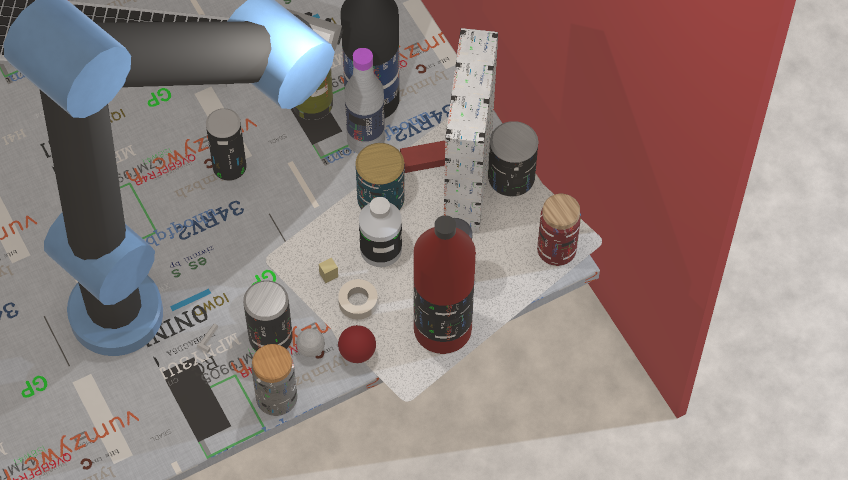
| the box located at 470,126 depth (from camera) | 3.03m. |
| sensor-to-ball located at 310,342 distance | 3.11m. |
| measured depth of the surface at 705,134 | 3.22m. |
| depth to the surface at 116,355 | 3.13m. |
| farthest of the surface at 126,411 and the surface at 49,33 | The surface at 126,411. |
| the surface at 458,168 or the surface at 567,21 farther away | The surface at 567,21. |
